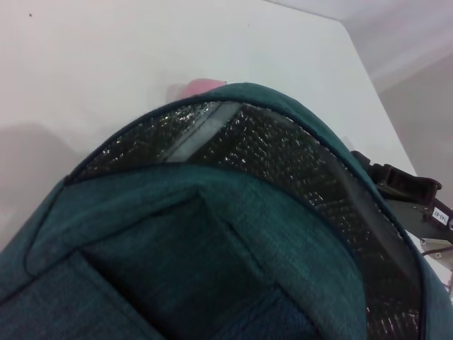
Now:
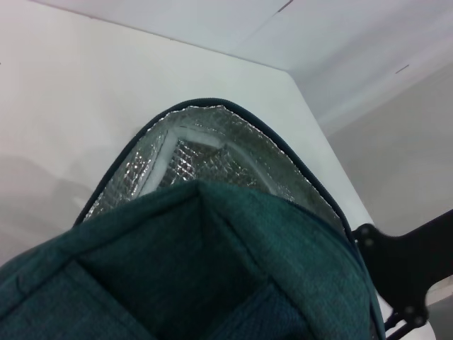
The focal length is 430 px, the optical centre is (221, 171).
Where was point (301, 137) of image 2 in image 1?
[348, 95]
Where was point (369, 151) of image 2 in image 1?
[424, 110]
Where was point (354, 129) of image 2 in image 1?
[410, 85]
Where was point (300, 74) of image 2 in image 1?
[353, 24]
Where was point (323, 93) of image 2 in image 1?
[378, 46]
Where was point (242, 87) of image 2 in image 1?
[287, 39]
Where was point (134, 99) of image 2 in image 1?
[168, 52]
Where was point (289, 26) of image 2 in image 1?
out of view
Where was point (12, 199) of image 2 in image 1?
[39, 156]
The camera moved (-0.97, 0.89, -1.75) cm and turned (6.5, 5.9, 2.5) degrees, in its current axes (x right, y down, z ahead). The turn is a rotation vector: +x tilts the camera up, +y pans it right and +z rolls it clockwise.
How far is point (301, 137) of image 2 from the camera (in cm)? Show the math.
In image 1: (348, 95)
Lens distortion: small
Without the rotation = (348, 95) rotated by (-6.5, -5.9, -2.5) degrees = (297, 141)
Shift in x = 297 - 301 = -4 px, too small to triangulate
Estimated depth ≈ 76.5 cm
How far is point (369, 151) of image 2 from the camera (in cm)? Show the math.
In image 1: (424, 110)
Lens distortion: small
Without the rotation = (424, 110) rotated by (-6.5, -5.9, -2.5) degrees = (369, 153)
Shift in y = 153 - 151 = 2 px, too small to triangulate
Estimated depth ≈ 153.6 cm
